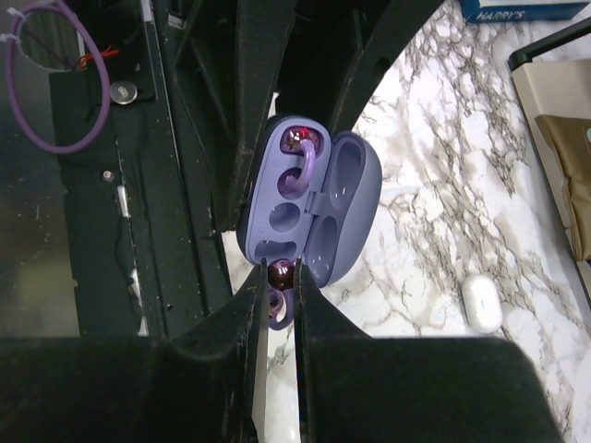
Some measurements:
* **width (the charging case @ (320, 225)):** 49 mm
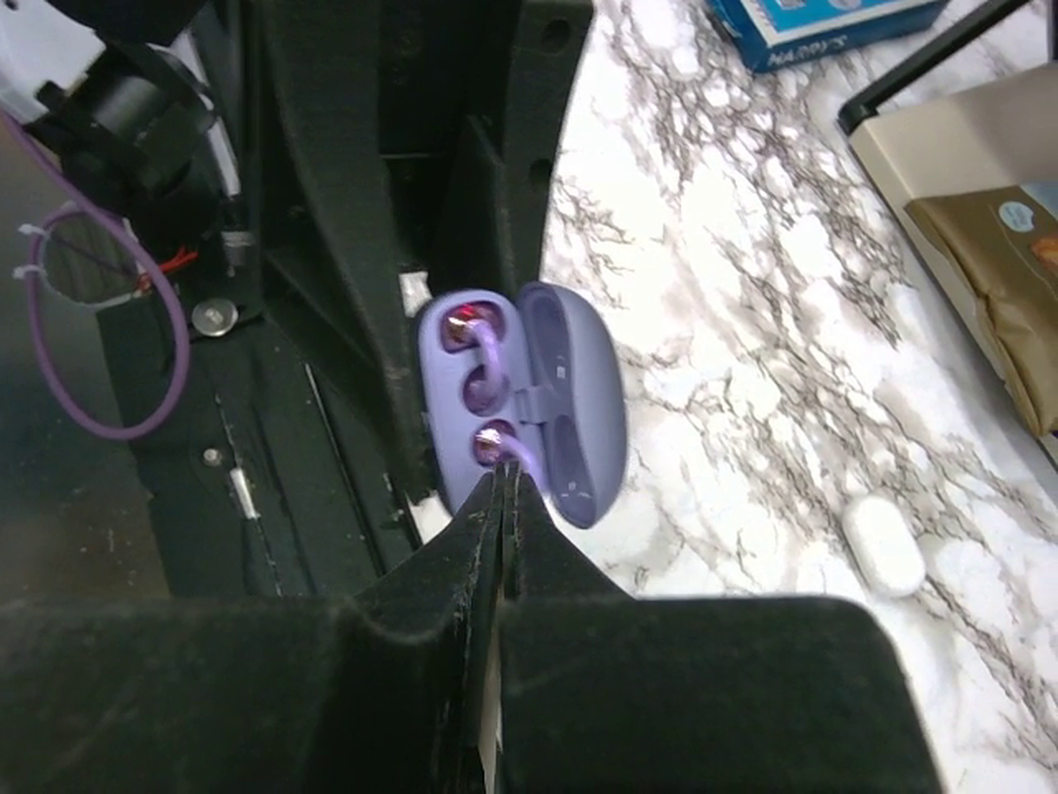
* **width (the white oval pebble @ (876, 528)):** 41 mm
